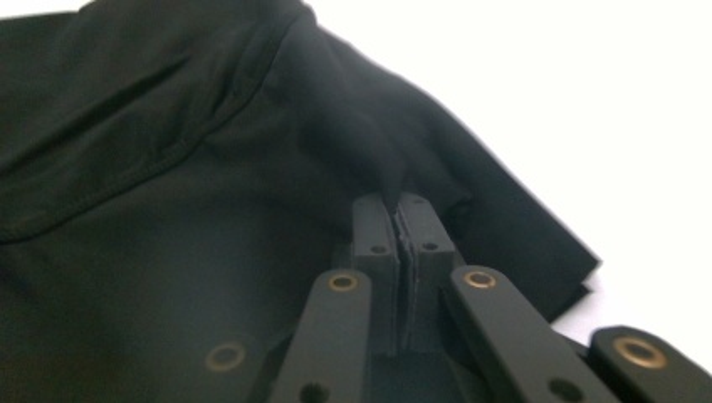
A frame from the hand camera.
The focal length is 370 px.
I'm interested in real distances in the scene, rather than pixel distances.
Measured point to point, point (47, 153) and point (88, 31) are 6.8 centimeters apart.
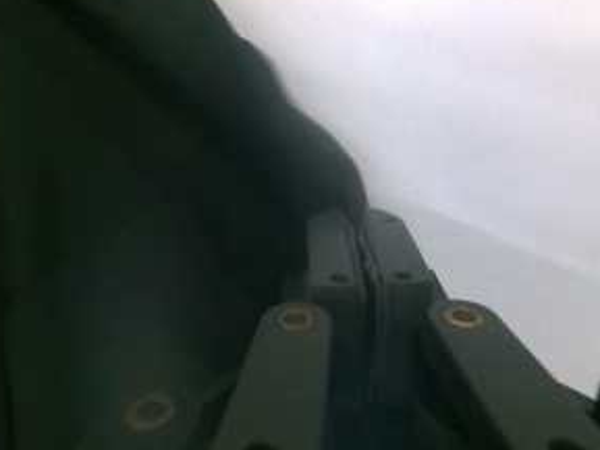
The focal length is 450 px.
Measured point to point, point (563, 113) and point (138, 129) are 14.9 centimeters apart.
